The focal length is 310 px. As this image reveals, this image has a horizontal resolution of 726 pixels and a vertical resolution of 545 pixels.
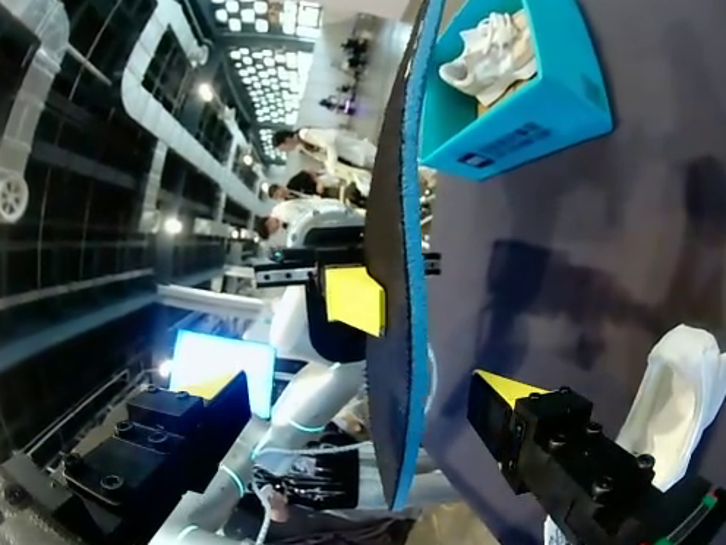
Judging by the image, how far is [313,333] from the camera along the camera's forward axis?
9.58 inches

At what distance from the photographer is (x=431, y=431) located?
0.672 m

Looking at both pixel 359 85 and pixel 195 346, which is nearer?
pixel 195 346

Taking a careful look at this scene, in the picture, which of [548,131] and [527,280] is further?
[527,280]

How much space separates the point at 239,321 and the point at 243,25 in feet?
22.819

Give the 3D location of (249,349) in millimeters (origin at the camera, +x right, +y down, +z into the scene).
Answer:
(-679, 465, 1726)

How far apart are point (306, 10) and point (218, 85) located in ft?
9.615

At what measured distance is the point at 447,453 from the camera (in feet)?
1.887

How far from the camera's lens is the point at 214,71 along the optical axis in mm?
5830

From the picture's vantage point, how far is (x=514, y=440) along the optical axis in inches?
2.84

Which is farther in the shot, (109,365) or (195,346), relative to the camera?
(109,365)

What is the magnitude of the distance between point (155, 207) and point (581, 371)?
713.0cm

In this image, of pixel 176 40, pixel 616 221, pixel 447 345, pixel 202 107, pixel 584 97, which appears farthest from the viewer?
pixel 202 107

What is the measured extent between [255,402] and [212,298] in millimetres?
5164

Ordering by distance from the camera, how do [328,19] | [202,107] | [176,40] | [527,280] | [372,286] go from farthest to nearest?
[202,107]
[328,19]
[176,40]
[527,280]
[372,286]

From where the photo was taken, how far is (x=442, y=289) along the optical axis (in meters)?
0.742

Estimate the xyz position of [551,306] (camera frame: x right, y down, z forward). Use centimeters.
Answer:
(27.1, 5.1, 38.5)

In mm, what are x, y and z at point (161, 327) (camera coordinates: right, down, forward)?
(-4668, 1311, 5997)

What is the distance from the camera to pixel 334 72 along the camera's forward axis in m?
6.167

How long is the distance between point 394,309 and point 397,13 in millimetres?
6444

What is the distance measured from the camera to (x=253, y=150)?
23.902ft

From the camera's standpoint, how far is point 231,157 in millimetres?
7181

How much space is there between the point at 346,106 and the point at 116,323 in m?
6.923
